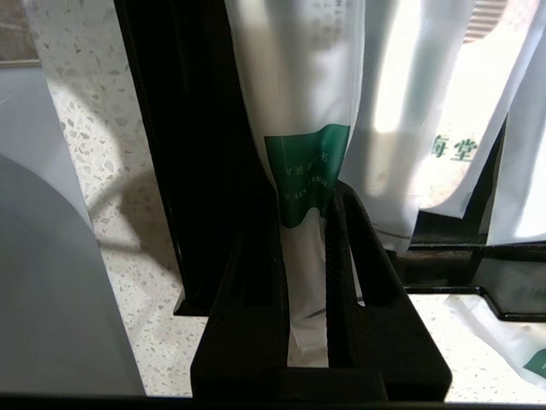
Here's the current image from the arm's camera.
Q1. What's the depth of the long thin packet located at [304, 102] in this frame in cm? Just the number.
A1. 10

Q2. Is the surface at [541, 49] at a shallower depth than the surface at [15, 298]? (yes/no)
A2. yes

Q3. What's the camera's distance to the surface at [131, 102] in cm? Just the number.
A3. 17

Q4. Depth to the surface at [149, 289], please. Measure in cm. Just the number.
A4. 22

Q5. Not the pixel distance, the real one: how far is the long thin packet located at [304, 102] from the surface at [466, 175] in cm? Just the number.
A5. 9

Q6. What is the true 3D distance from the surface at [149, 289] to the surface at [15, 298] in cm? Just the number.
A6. 111

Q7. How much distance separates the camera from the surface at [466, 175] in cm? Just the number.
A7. 15

